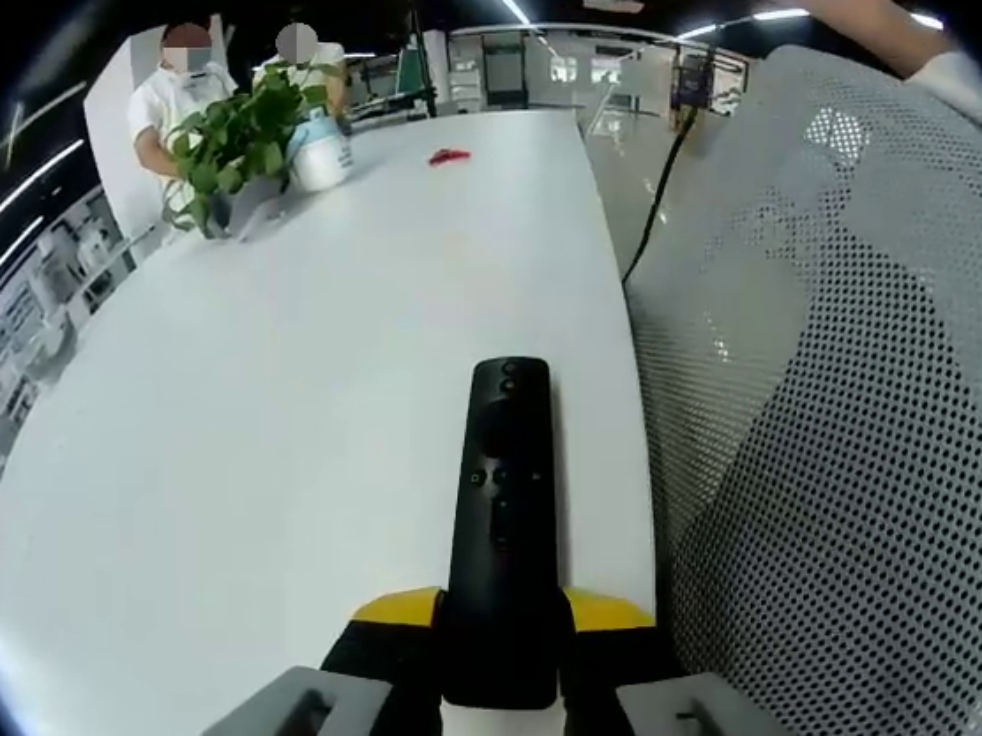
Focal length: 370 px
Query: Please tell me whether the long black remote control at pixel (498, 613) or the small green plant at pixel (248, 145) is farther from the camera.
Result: small green plant
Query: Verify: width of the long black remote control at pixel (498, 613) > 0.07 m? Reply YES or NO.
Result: NO
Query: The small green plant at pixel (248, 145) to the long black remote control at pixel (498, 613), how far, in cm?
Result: 66.1
